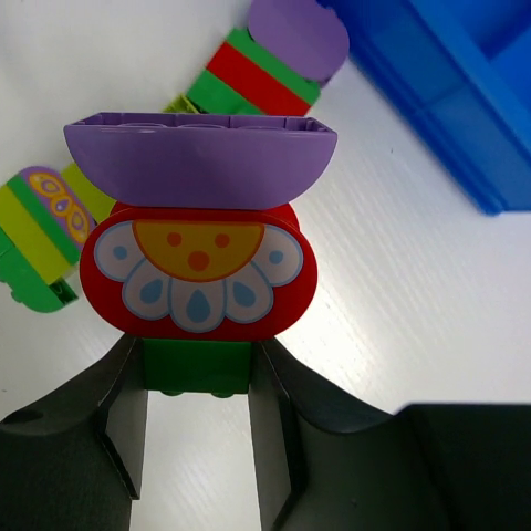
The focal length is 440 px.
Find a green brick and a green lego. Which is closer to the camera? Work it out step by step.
Green brick: at (306, 89), depth ≈ 24.9 cm
Green lego: at (179, 365), depth ≈ 12.8 cm
Depths: 12.8 < 24.9
Closer: green lego
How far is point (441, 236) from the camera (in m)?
0.286
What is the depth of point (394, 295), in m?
0.290
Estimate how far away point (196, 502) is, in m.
0.306
